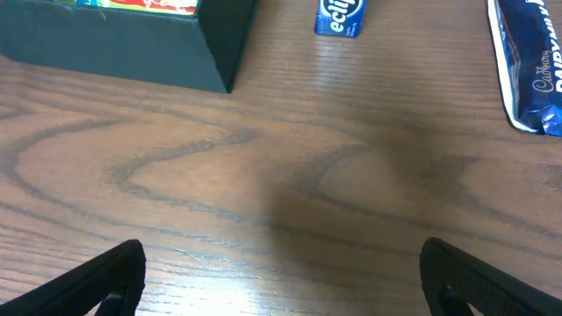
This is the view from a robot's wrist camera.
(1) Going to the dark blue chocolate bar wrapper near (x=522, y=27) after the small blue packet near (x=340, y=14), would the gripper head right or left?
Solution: right
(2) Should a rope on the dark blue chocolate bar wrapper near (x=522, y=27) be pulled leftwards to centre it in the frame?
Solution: yes
